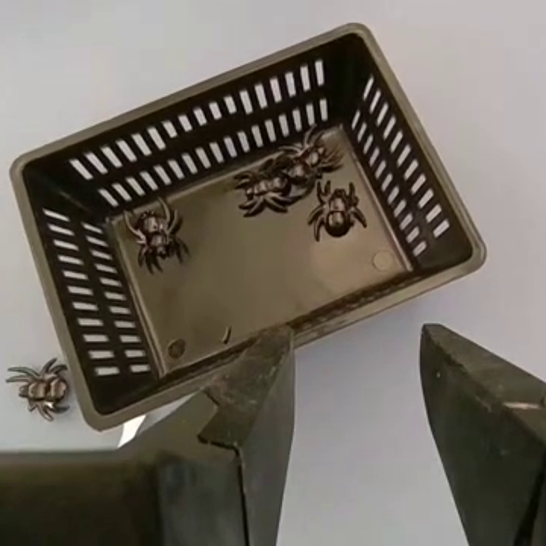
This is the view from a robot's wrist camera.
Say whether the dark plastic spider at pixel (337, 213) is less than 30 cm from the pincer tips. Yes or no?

Yes

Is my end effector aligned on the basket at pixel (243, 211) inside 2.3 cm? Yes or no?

No

